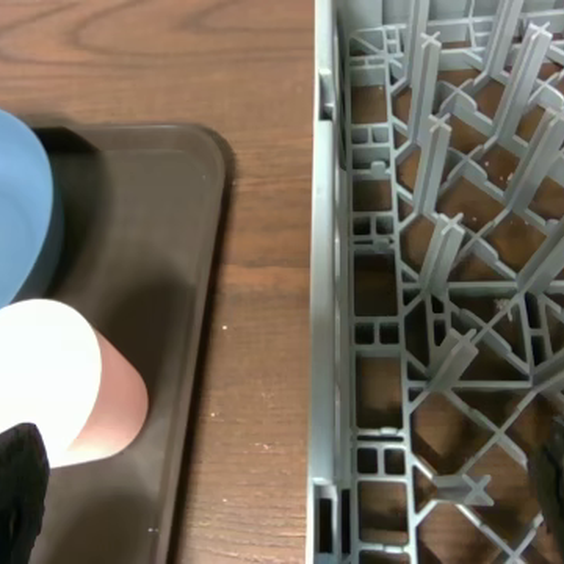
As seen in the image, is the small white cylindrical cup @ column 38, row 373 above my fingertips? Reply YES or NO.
YES.
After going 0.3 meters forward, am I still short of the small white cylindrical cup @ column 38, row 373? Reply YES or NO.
NO.
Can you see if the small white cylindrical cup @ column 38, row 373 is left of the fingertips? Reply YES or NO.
YES.
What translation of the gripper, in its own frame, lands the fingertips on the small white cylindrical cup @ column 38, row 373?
Left by 0.108 meters, then down by 0.060 meters, then forward by 0.114 meters.
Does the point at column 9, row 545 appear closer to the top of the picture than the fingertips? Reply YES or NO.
NO.
